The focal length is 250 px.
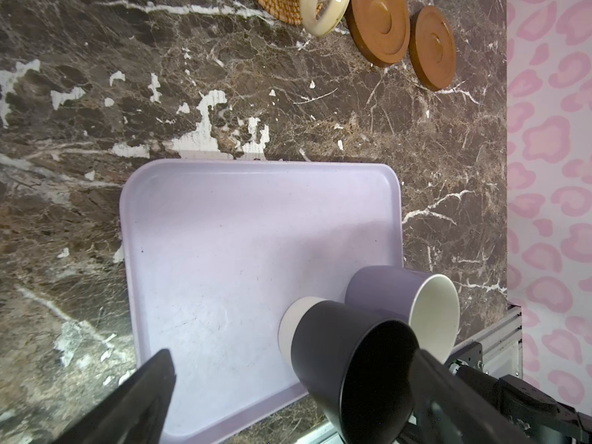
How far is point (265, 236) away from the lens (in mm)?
241

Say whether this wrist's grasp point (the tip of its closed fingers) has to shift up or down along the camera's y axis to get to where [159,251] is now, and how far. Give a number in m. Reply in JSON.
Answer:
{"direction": "up", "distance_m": 0.029}

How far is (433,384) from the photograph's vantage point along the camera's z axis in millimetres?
82

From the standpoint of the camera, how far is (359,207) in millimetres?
306

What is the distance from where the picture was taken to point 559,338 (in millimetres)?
550

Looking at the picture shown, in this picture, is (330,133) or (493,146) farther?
(493,146)

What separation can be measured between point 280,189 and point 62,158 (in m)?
0.165

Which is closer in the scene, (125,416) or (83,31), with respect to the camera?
(125,416)

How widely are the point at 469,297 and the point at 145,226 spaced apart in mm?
528

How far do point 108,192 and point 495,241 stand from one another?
650 mm

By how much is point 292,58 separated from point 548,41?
638 millimetres

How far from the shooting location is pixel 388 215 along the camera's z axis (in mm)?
335

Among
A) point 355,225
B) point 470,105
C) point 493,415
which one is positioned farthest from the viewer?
point 470,105

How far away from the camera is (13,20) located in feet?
0.494

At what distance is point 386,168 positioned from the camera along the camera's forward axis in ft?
1.038

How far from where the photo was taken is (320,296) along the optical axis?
0.908 ft

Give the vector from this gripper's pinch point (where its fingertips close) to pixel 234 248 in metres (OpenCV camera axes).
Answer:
(-0.053, -0.028, 0.130)

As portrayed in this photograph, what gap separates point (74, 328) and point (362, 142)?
0.320 meters

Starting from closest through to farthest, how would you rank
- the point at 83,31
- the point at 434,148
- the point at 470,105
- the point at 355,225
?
the point at 83,31
the point at 355,225
the point at 434,148
the point at 470,105

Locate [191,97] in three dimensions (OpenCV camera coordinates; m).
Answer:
(-0.088, -0.097, 0.206)

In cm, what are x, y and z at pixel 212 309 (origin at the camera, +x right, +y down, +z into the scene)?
(-7.3, 7.1, 21.5)

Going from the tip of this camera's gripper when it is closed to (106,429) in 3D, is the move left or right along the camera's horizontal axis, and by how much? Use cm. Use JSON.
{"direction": "left", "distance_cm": 4.4}

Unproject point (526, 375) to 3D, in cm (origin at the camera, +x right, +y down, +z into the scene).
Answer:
(54.3, 33.7, 59.8)

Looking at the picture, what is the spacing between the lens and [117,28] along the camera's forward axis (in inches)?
7.03

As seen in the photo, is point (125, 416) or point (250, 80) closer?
point (125, 416)

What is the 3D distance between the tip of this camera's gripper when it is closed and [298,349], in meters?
0.127

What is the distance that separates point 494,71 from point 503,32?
93 millimetres
